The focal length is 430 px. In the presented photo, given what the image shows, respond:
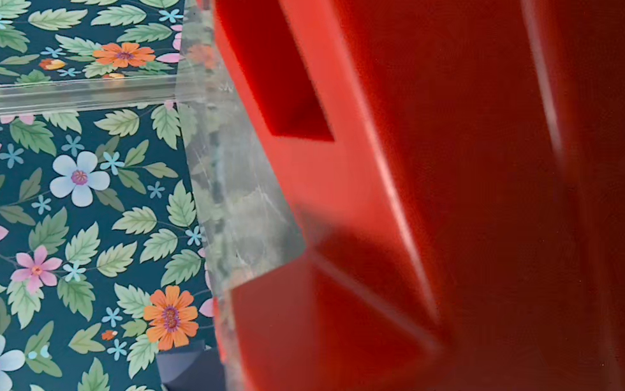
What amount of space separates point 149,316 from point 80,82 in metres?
0.394

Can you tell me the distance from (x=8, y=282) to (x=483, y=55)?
32.83 inches

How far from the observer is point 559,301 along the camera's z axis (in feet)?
0.198

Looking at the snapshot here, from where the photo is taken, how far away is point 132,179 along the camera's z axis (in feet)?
2.557

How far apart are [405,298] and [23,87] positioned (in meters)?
0.823

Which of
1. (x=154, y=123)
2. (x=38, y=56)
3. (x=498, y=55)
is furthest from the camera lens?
(x=154, y=123)

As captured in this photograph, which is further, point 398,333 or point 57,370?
point 57,370

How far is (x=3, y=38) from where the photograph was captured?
0.563 metres

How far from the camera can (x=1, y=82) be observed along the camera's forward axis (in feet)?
2.210

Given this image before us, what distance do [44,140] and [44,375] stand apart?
14.36 inches

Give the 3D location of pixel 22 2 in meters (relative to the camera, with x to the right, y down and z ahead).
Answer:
(-0.335, -0.208, 0.505)

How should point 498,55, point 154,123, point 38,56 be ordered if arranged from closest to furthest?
point 498,55 < point 38,56 < point 154,123

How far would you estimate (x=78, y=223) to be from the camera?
74.1cm

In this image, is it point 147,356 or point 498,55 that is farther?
point 147,356

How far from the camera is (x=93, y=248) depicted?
2.439 ft

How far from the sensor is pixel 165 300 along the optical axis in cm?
77.1

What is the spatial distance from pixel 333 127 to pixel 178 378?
0.437 feet

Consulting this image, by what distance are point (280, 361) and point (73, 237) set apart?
0.784 metres

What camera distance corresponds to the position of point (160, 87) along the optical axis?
78.8 centimetres

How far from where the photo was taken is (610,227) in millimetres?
60

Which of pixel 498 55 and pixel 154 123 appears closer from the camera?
pixel 498 55

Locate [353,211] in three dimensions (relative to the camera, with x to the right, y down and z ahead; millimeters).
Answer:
(6, 2, 64)

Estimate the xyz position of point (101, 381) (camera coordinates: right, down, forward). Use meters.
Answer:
(-0.355, 0.295, 0.721)
